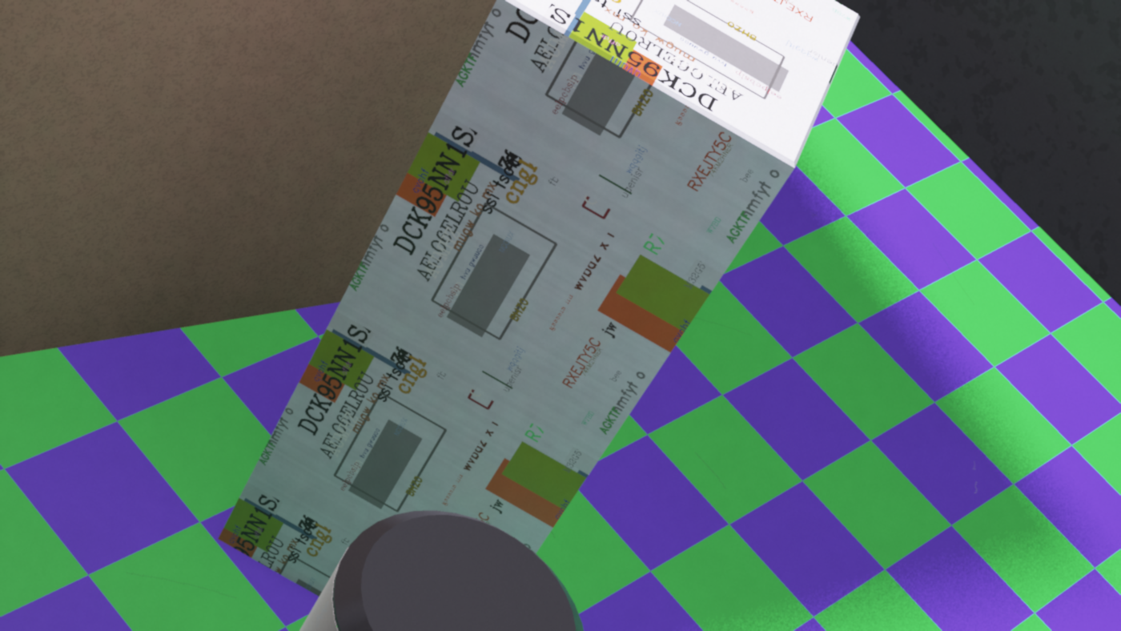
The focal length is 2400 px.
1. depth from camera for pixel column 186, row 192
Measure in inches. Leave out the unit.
24.4
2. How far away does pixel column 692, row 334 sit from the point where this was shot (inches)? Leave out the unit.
29.8
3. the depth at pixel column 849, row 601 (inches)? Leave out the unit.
27.8
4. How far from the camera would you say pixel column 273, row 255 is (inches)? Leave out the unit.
26.2
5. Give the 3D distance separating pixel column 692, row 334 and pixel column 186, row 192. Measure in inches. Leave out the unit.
7.8
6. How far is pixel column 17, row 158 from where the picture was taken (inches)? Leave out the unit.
22.6
